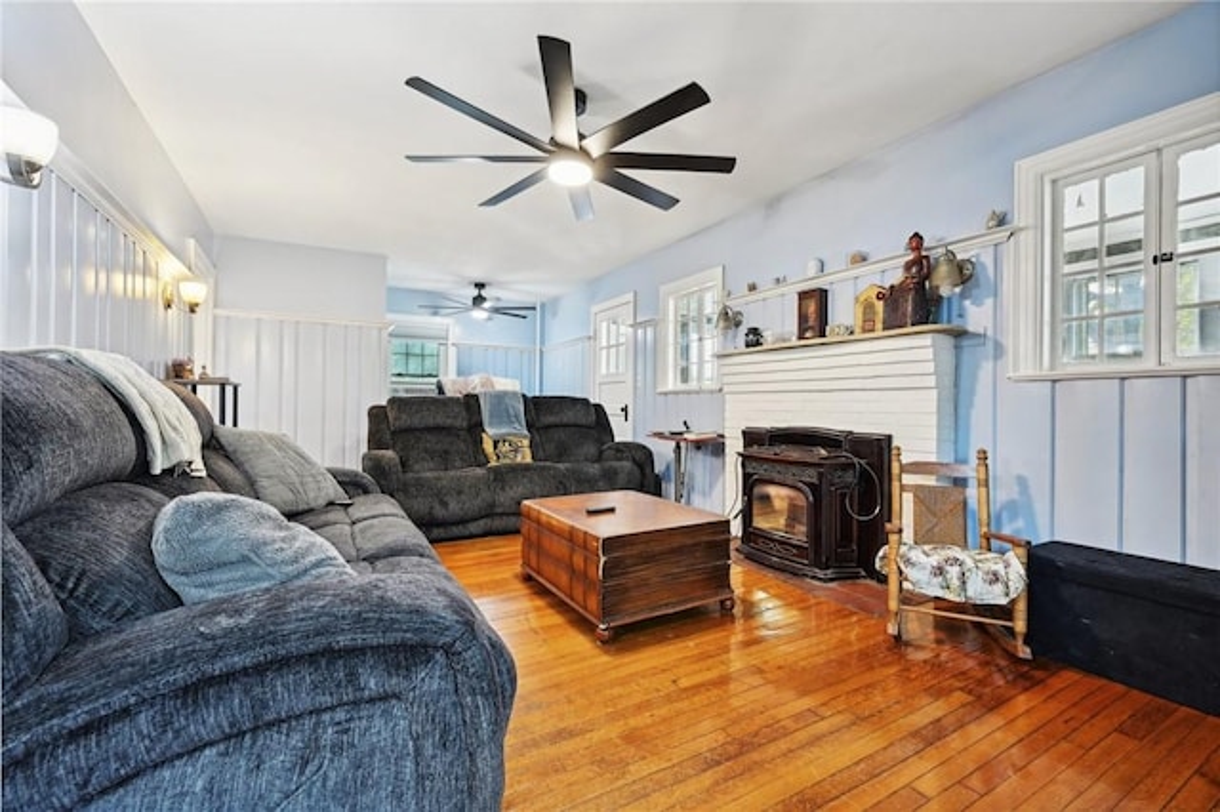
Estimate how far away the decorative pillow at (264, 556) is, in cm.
94.4
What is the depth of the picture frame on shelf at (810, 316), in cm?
355.9
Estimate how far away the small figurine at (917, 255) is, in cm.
288.4
